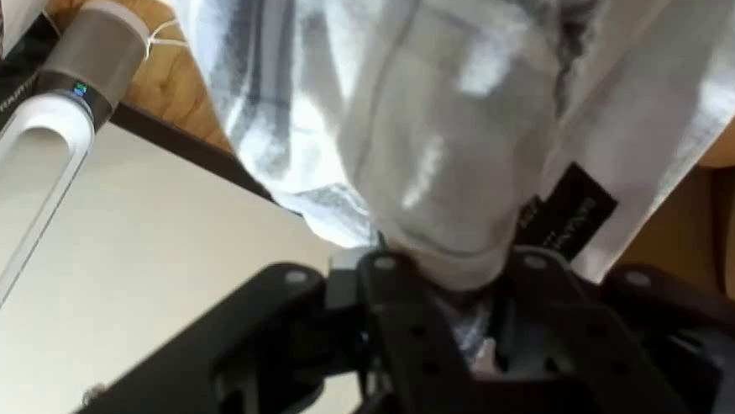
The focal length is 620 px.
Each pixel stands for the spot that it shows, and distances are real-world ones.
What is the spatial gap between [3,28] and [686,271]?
4.908 feet

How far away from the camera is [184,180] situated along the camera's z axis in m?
1.92

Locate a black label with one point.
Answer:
[572,214]

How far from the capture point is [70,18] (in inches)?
63.38

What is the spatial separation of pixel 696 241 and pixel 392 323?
1041mm

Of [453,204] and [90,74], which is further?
[90,74]

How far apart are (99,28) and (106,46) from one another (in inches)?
2.10

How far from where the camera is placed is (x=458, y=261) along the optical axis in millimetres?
133

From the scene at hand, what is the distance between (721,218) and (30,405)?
1.59 m

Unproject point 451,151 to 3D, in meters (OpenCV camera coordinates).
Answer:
(0.016, -0.011, 0.123)

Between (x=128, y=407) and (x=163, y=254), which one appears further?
(x=163, y=254)

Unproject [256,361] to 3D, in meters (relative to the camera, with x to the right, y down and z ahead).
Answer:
(-0.019, 0.026, 0.104)

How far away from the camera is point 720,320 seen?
0.11m

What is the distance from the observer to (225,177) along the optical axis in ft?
6.53

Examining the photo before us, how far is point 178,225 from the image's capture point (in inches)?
73.90

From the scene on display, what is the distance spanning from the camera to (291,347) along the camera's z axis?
11.8 centimetres

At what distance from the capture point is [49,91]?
144.6 cm

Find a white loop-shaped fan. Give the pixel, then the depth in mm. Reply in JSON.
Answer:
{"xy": [66, 125], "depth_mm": 1448}

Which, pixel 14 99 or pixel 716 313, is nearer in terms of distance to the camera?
pixel 716 313
